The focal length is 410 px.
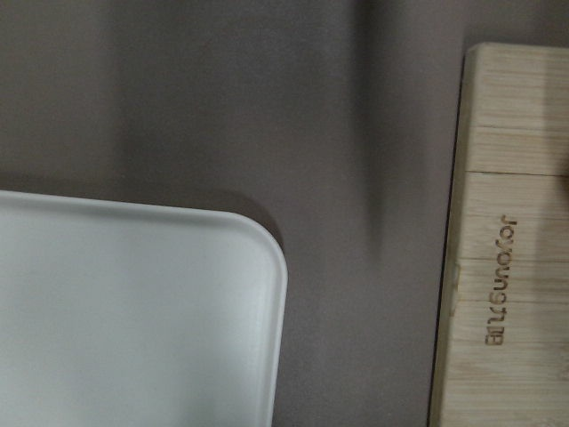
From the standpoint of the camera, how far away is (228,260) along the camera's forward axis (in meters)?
0.224

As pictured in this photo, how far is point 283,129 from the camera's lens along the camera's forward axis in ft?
0.714

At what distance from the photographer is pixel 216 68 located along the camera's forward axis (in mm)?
212

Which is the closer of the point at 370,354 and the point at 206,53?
the point at 206,53

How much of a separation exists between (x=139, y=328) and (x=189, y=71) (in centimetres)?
14.1

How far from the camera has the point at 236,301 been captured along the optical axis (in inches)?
8.96

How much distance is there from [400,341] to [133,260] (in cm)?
15.6

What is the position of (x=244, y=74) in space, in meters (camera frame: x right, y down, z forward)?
(-0.021, -0.071, 0.213)

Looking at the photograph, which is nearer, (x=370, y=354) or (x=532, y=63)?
(x=532, y=63)

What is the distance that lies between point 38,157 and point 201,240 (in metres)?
0.094

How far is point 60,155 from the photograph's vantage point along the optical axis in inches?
8.38

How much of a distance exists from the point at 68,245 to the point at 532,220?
0.801ft

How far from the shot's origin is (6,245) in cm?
21.7

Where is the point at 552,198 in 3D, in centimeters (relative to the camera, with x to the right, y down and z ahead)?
(13.8, -0.7, 21.3)

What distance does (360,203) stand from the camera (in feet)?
0.736

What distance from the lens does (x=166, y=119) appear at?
0.214 meters

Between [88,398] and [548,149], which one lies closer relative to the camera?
[548,149]

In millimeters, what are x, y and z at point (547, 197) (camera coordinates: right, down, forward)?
(136, -7, 213)

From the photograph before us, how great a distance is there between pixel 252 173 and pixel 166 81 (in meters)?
0.064

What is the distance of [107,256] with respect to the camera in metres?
0.221

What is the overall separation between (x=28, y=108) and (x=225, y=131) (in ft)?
0.329
